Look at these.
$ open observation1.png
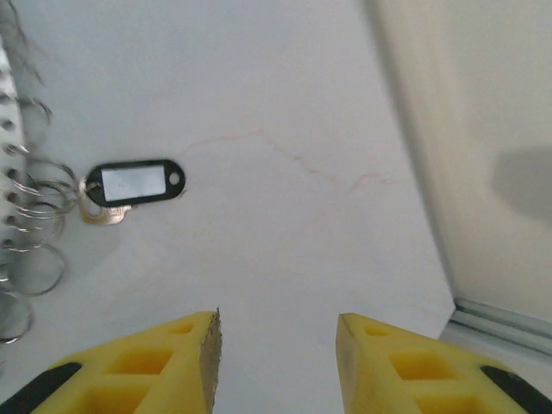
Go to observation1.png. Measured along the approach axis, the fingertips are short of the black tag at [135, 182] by 0.09 m.
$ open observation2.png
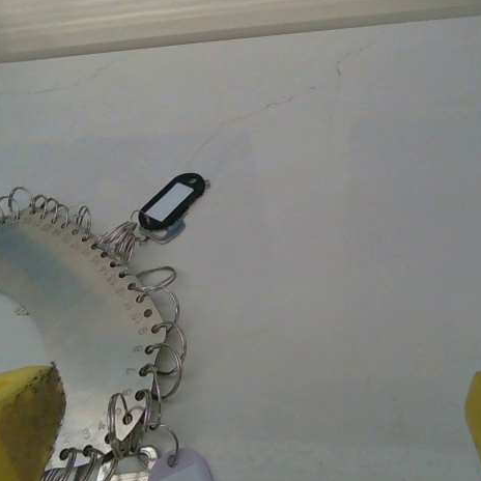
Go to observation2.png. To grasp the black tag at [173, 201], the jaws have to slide left.
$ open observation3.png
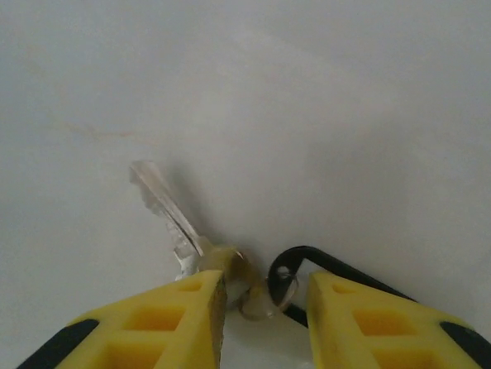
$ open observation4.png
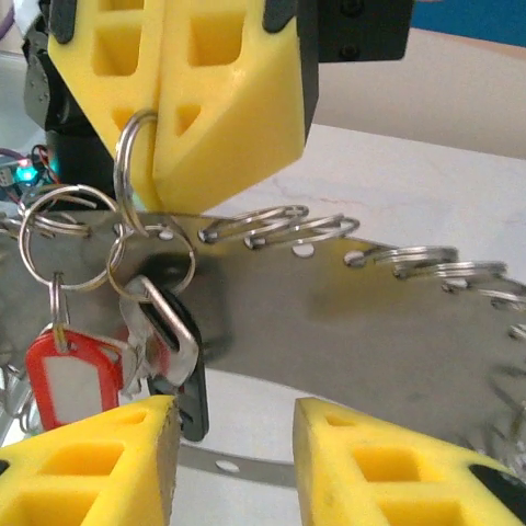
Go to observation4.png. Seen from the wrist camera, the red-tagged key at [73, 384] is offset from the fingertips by 0.04 m to the left.
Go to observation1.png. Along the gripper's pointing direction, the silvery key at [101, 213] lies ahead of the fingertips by 0.07 m.
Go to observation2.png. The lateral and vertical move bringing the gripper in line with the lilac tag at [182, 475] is 0.03 m to the left and 0.07 m down.
